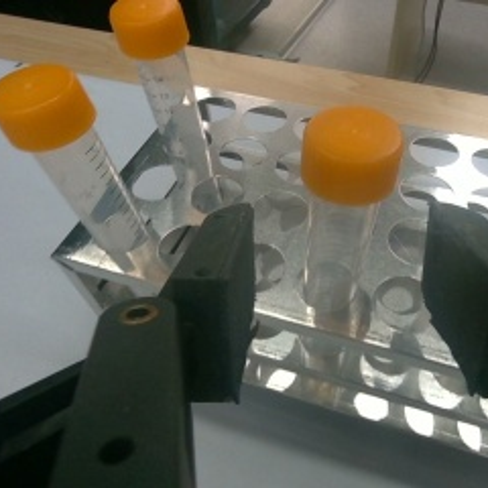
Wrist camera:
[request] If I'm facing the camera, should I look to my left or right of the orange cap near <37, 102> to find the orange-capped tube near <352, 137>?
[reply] left
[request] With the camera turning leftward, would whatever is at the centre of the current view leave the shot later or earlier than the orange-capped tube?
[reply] later
